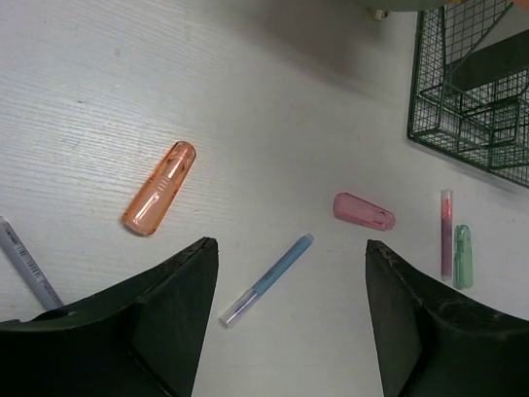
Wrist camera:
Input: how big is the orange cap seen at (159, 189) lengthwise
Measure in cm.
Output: 8.6 centimeters or so.
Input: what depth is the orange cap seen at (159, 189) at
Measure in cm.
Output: Close to 31.0 centimeters.
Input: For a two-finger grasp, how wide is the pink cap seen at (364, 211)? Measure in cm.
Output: 2.7 centimeters wide.
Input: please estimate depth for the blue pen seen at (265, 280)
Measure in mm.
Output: Approximately 361 millimeters.
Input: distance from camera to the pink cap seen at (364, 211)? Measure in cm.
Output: Somewhere near 42.5 centimeters.
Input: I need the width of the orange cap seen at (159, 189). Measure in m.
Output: 0.025 meters, roughly.
